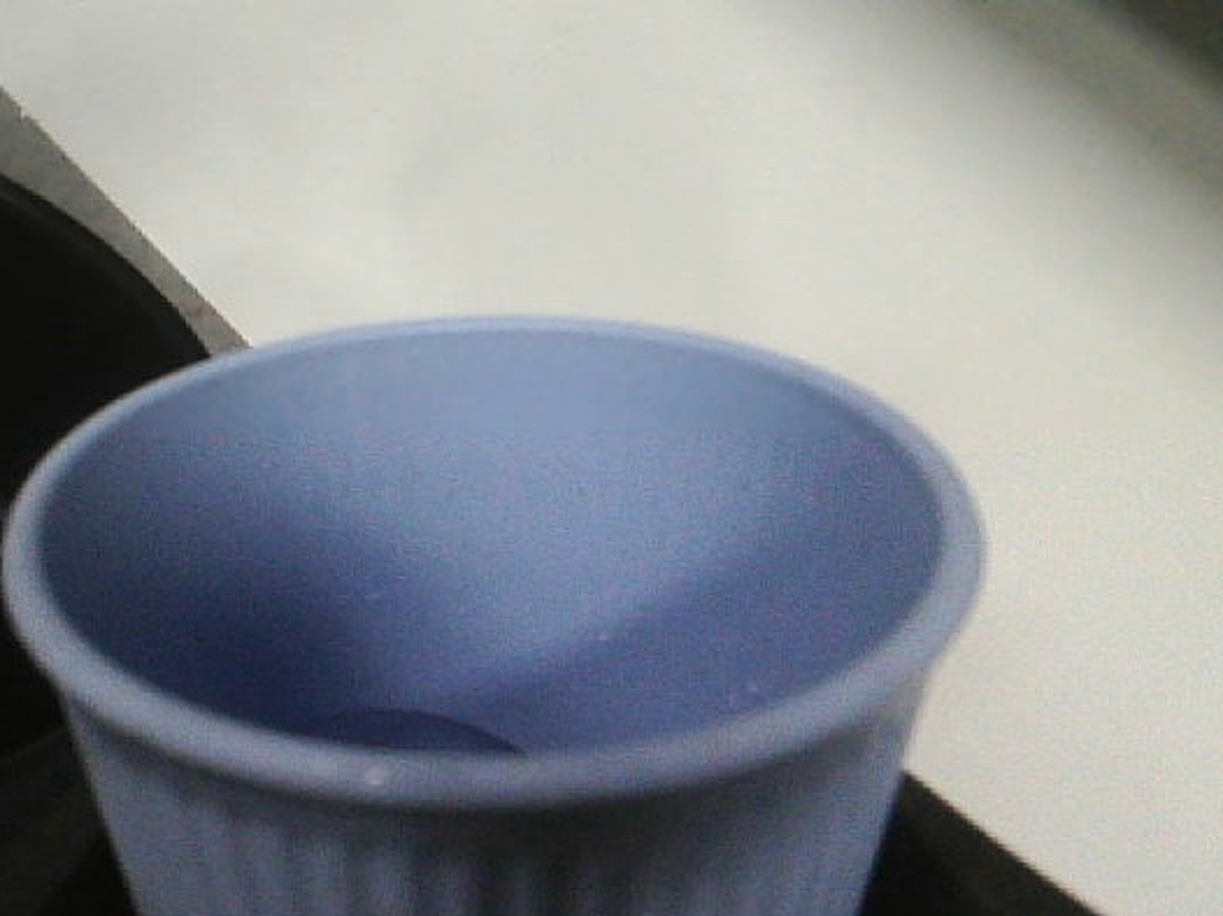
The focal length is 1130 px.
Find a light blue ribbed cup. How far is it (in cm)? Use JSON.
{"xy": [621, 587], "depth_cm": 13.8}
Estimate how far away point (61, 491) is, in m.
0.094
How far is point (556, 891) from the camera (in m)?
0.068
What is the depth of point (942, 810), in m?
0.102
